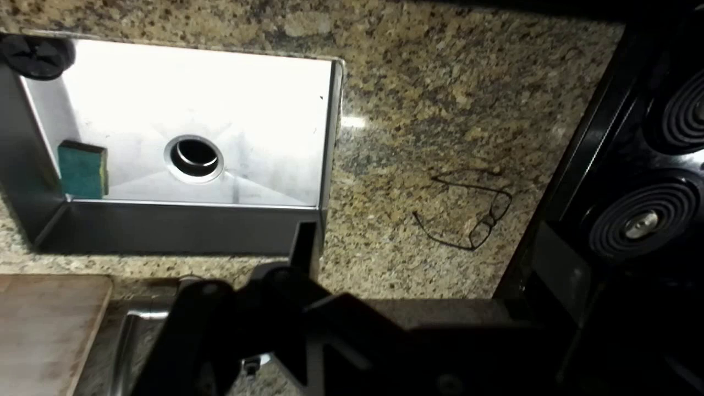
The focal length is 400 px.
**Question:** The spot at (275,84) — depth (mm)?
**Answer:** 669 mm

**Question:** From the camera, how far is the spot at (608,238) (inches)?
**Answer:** 32.3 in

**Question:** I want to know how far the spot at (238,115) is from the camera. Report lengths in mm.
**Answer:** 700 mm

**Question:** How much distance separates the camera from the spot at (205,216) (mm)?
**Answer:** 797 mm

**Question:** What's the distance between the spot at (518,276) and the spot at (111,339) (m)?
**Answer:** 0.824 m

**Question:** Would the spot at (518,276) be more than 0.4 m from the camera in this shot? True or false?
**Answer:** true

